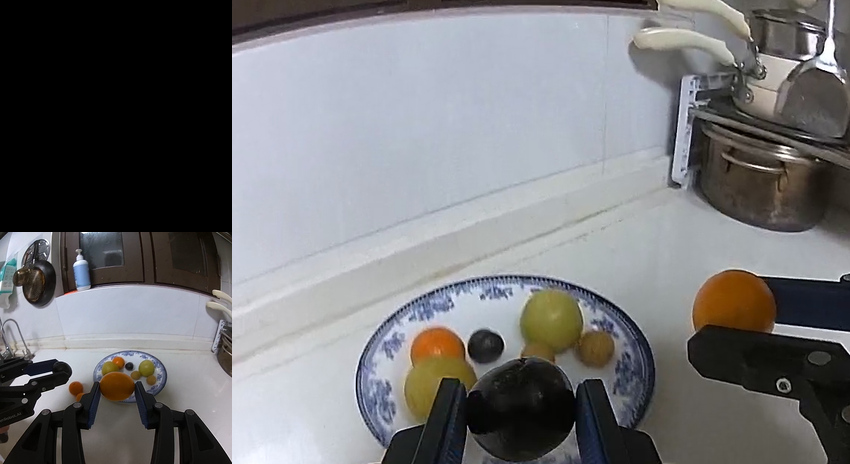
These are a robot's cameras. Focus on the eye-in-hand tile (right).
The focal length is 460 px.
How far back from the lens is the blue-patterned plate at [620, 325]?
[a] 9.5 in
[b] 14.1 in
b
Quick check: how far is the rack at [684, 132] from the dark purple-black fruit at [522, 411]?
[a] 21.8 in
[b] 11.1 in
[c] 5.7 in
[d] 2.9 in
a
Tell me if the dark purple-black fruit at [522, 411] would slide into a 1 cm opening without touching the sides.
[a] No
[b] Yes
a
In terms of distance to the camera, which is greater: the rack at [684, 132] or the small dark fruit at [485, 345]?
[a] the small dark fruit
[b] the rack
b
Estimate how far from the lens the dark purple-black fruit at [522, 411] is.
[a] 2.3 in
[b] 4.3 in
b
